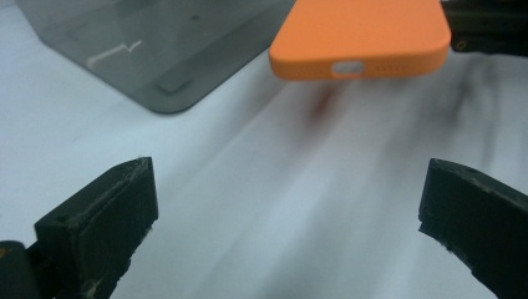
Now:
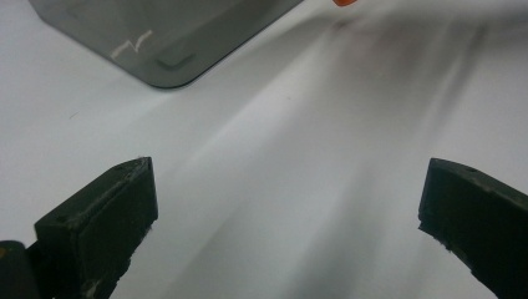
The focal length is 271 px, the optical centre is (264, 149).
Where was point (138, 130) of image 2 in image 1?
[140, 154]
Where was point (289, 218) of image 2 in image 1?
[283, 240]
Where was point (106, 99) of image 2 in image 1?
[107, 122]
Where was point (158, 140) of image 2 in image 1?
[159, 164]
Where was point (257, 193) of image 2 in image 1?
[253, 216]
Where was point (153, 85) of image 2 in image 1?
[154, 110]
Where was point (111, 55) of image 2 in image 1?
[111, 79]
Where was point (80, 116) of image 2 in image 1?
[82, 140]
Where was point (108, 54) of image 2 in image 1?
[108, 77]
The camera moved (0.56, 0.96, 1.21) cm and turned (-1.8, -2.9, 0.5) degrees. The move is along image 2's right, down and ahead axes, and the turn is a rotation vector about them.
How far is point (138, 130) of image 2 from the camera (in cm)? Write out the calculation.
Same point in image 1: (140, 154)
Lens distortion: small
With the camera's turn undone = (140, 154) rotated by (1.8, 2.9, -0.5) degrees = (156, 146)
Disparity in x = 156 - 138 = 18 px
Pixels from centre = 156 - 264 = -108 px
Depth = (focal length * move right - pixels from centre * move ahead) / disparity = (271 * 0.56 - (-108) * 1.21) / 18 = (151.76 - (-130.68)) / 18 = 282.44 / 18 = 15.7 cm
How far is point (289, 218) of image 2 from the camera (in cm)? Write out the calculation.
Same point in image 1: (283, 240)
Lens distortion: small
With the camera's turn undone = (283, 240) rotated by (1.8, 2.9, -0.5) degrees = (297, 231)
Disparity in y = 231 - 218 = 13 px
Pixels from centre = 231 - 149 = 82 px
Depth = (focal length * move down - pixels from centre * move ahead) / disparity = (271 * 0.96 - 82 * 1.21) / 13 = (260.16 - 99.22) / 13 = 160.94 / 13 = 12.4 cm
